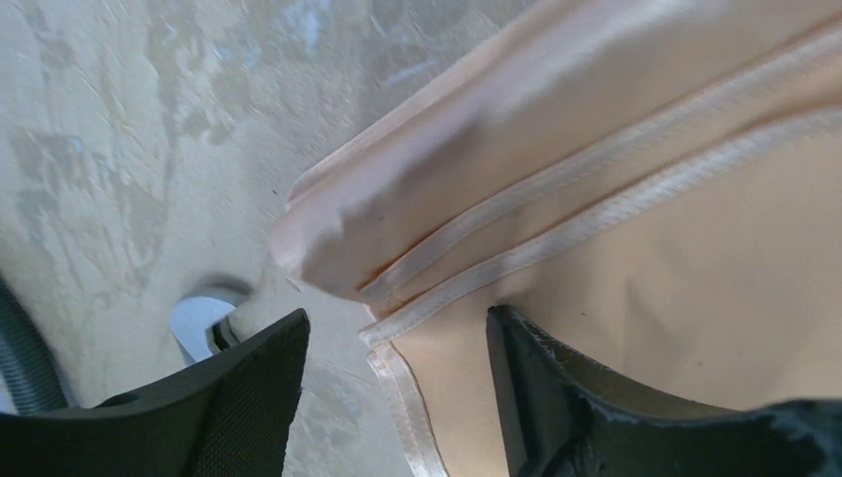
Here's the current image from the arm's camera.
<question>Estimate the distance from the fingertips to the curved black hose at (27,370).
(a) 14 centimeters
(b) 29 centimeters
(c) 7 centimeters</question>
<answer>(b)</answer>
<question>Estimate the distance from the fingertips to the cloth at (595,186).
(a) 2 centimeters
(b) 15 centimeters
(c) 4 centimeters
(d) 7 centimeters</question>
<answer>(d)</answer>
